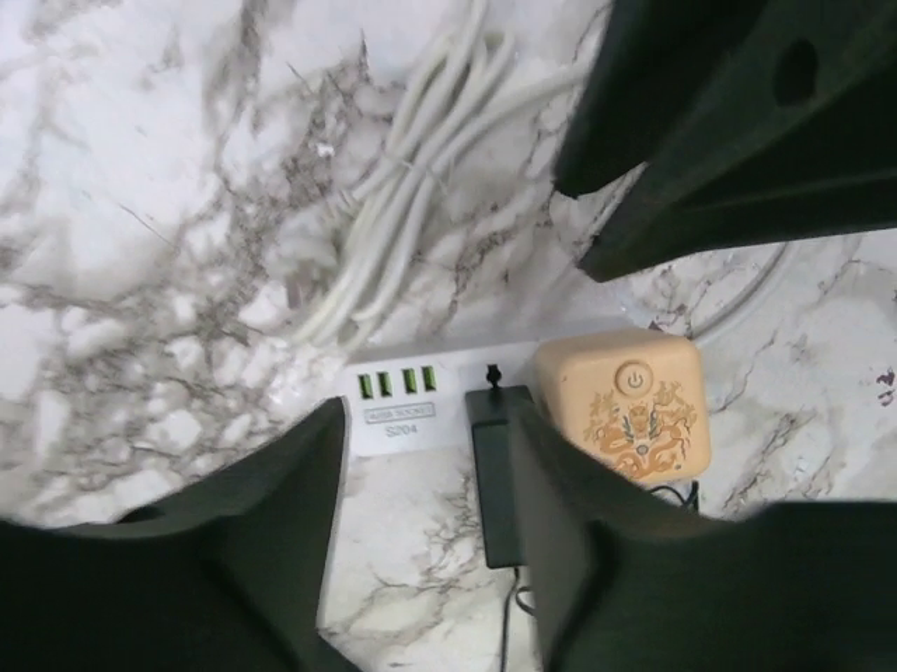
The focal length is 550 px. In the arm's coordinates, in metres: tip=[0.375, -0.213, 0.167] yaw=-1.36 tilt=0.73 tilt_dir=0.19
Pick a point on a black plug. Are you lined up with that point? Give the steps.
Black plug: at (487, 405)
Where the gripper would land, going straight down: (436, 343)
Offset right in the picture ≈ 0.023 m
Offset up in the picture ≈ -0.024 m
Picture right, in the arm's axes = (cos(yaw), sin(yaw)) = (cos(-1.36), sin(-1.36)) = (0.209, -0.978)
Picture up, in the arm's axes = (-sin(yaw), cos(yaw)) = (0.978, 0.209)
Move = offset right · picture right + offset up · picture up = 0.023 · (0.209, -0.978) + (-0.024) · (0.978, 0.209) = (-0.019, -0.028) m
New position = tip + move = (0.375, -0.213) + (-0.019, -0.028) = (0.356, -0.241) m
Distance to move = √((-0.019)² + (-0.028)²) = 0.034 m
Lined up (within 0.02 m)? 0.034 ≥ 0.02, so no
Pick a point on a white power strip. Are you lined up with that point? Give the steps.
White power strip: at (407, 391)
Where the gripper would land, going straight down: (436, 343)
Offset right in the picture ≈ -0.014 m
Offset up in the picture ≈ -0.024 m
Picture right, in the arm's axes = (cos(yaw), sin(yaw)) = (cos(-1.36), sin(-1.36)) = (0.209, -0.978)
Picture up, in the arm's axes = (-sin(yaw), cos(yaw)) = (0.978, 0.209)
Move = offset right · picture right + offset up · picture up = -0.014 · (0.209, -0.978) + (-0.024) · (0.978, 0.209) = (-0.026, 0.009) m
New position = tip + move = (0.375, -0.213) + (-0.026, 0.009) = (0.349, -0.204) m
Distance to move = √((-0.026)² + 0.009²) = 0.028 m
Lined up (within 0.02 m)? 0.028 ≥ 0.02, so no
